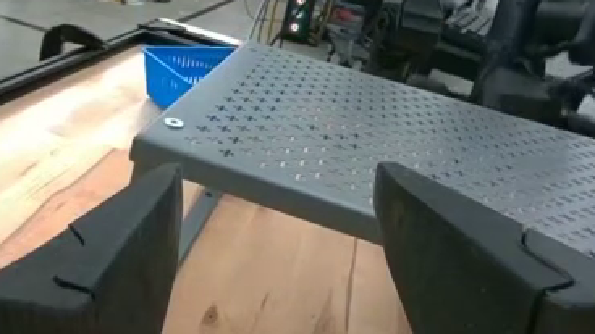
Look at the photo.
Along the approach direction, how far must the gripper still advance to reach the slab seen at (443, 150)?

approximately 161 millimetres

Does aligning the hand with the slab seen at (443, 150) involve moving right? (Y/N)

Y

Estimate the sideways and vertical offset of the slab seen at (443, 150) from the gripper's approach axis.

103 millimetres right; 73 millimetres down

